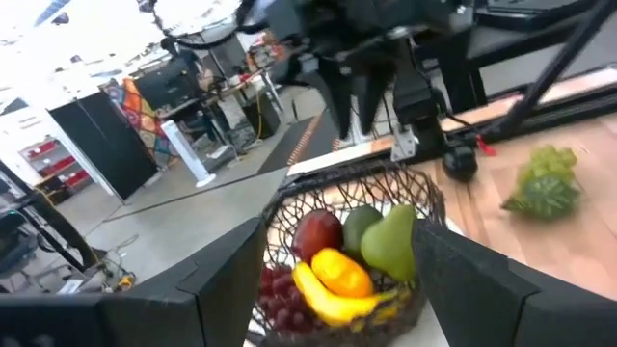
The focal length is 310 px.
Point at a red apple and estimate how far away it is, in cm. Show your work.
Pixel: (318, 235)
Opposite edges: (291, 247), (340, 222)
Span in pixels = √((340 − 291)² + (247 − 222)²) = 55 px
Real span ≈ 8.2 cm
Distance = focal length × real span ÷ span in pixels = 310 × 8.2 ÷ 55 = 46.2 cm
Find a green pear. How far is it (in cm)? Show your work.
Pixel: (387, 237)
Opposite edges: (387, 274), (388, 213)
Span in pixels = √((388 − 387)² + (274 − 213)²) = 61 px
Real span ≈ 7.4 cm
Distance = focal length × real span ÷ span in pixels = 310 × 7.4 ÷ 61 = 37.6 cm
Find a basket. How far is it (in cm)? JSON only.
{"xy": [339, 189], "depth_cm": 67.1}
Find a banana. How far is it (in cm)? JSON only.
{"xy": [337, 308], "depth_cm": 34.9}
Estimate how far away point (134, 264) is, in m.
2.917
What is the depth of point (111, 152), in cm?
455.0
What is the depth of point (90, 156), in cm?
432.5
